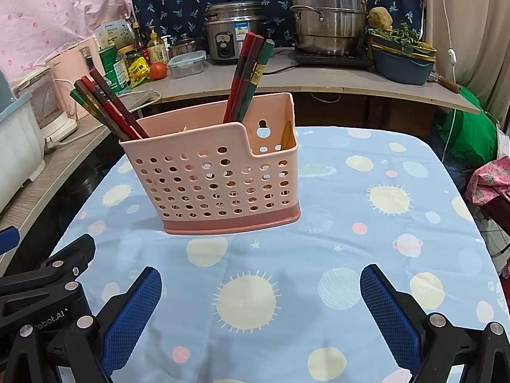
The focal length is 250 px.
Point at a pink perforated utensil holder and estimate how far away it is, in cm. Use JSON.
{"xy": [209, 176], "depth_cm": 25.5}
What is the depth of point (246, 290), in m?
0.247
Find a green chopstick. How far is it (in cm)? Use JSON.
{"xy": [269, 46], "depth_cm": 16.3}
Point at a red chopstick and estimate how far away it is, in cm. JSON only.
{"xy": [95, 90], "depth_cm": 18.3}
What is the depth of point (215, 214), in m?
0.292
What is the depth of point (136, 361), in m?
0.191
